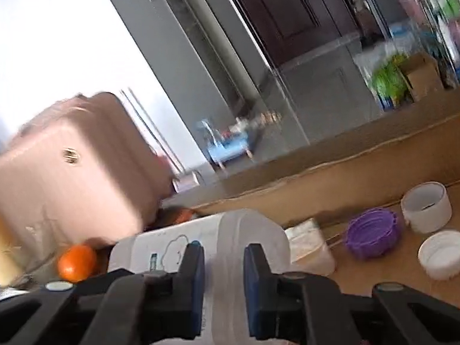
Q1. How wide should I open the fingers to get around the purple ridged cap located at (374, 233)?
A1. 5.3 cm

Q2. Could you tell me how far apart the purple ridged cap located at (374, 233) and the white cup located at (427, 209) really are?
A2. 5.3 cm

